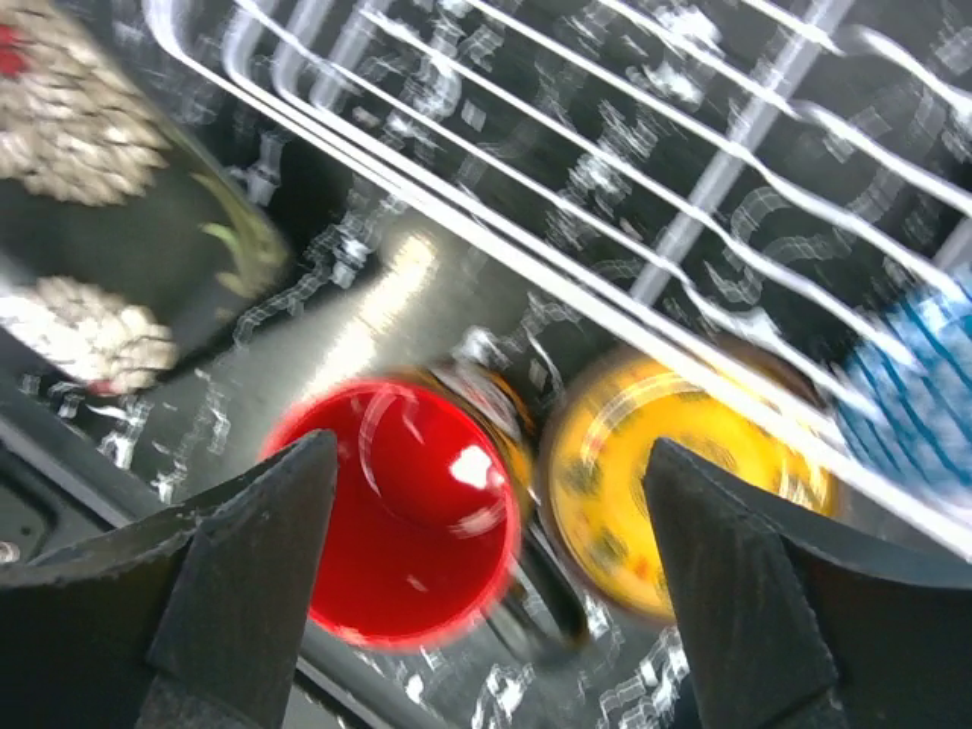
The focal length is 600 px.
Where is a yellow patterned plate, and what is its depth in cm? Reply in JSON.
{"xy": [629, 403], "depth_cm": 30.9}
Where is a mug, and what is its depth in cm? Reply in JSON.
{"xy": [433, 530], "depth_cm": 30.4}
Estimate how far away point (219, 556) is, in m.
0.09
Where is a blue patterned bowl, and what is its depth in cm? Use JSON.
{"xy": [919, 448], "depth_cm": 25.8}
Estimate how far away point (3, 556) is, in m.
0.38
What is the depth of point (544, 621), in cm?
33.3
